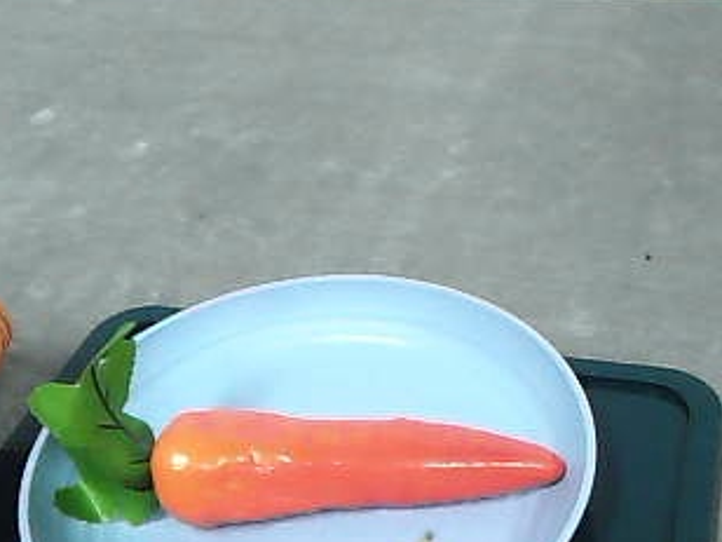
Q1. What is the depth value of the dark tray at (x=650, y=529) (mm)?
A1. 354 millimetres

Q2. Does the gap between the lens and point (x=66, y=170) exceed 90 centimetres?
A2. Nope

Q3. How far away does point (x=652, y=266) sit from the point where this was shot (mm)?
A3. 482 millimetres

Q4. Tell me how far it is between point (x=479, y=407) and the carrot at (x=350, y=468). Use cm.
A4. 6.8 centimetres

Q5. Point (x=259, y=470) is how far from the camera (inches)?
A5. 13.8 inches

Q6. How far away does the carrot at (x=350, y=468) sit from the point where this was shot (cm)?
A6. 35.3 centimetres

